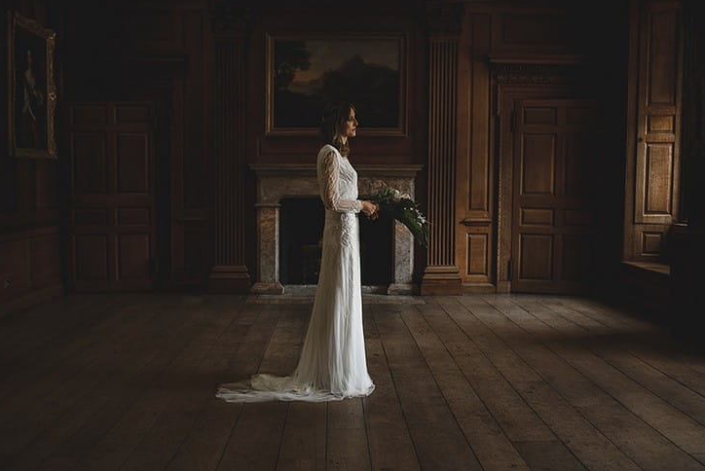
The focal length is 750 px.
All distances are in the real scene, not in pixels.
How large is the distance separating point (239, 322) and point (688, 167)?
4.34 metres

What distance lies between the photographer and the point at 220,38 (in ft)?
27.5

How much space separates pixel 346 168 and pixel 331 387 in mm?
1276

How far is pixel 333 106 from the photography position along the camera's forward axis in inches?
172

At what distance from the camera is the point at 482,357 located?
5367 mm

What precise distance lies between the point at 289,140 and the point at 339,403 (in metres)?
4.81

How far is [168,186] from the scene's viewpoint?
335 inches

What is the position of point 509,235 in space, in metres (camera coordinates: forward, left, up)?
(8.61, -1.80, 0.01)

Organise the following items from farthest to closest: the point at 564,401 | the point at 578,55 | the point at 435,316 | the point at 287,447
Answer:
the point at 578,55 > the point at 435,316 > the point at 564,401 > the point at 287,447

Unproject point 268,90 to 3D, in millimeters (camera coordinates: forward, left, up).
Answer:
(8448, 950, 1630)

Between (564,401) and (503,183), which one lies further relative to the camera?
(503,183)

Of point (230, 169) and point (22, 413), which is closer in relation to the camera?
point (22, 413)

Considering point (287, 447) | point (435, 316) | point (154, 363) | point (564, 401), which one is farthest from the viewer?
point (435, 316)

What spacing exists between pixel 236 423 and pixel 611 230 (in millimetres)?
5741

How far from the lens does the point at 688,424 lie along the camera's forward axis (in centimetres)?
383

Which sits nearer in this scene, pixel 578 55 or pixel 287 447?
pixel 287 447

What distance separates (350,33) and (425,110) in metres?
1.21

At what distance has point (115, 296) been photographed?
8152 millimetres

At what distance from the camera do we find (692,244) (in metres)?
6.08

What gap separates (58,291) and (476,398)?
548cm

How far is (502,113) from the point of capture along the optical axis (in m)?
8.54

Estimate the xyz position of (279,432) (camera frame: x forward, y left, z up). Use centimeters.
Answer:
(369, 36, -97)

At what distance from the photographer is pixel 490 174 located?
864 cm
